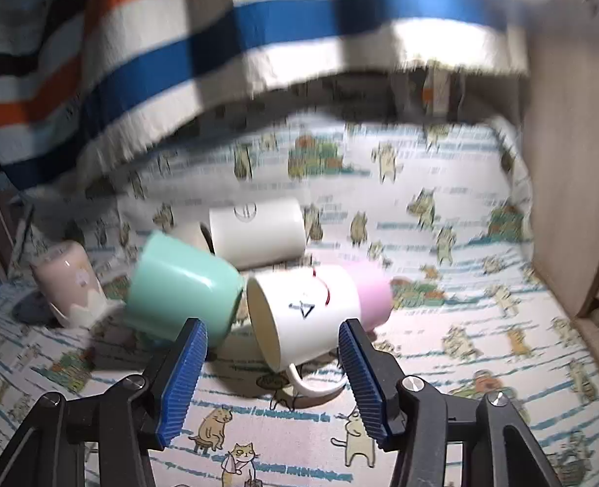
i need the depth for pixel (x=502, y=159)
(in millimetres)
345 mm
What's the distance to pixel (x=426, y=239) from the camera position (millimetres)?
382 mm
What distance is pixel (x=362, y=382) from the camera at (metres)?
0.086 m
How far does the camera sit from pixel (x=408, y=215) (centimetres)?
38.5 cm
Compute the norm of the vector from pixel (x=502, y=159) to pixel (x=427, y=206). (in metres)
0.141 m
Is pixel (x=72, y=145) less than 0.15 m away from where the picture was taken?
no
